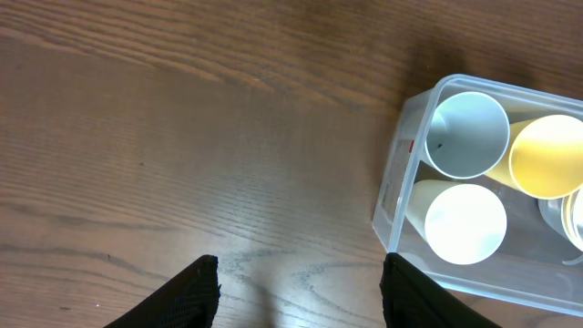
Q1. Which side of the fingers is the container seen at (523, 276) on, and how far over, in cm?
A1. About 29.5 cm right, I think.

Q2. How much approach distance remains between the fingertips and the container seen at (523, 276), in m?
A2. About 0.204 m, forward only.

